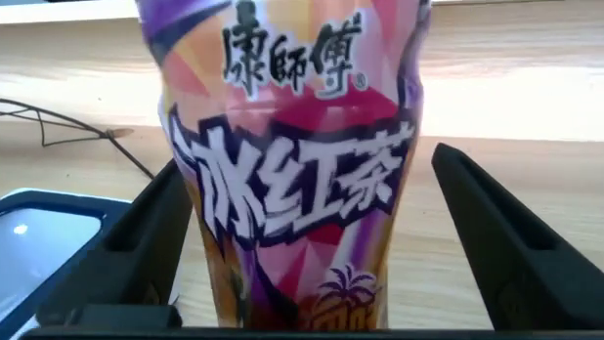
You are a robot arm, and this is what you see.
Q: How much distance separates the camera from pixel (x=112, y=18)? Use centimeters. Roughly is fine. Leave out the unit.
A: 35
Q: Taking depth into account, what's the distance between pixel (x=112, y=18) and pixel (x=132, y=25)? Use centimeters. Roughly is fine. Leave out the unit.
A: 11
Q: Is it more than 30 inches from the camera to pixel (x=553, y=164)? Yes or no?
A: no
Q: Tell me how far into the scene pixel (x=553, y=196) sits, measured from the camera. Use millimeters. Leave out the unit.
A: 269
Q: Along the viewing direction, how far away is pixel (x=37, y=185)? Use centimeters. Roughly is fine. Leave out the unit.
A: 34
